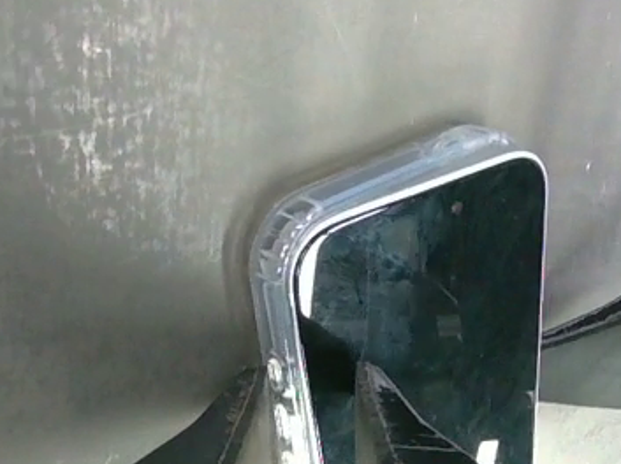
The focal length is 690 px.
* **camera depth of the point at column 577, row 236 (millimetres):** 225
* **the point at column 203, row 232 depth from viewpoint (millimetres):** 129
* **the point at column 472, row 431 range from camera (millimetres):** 176
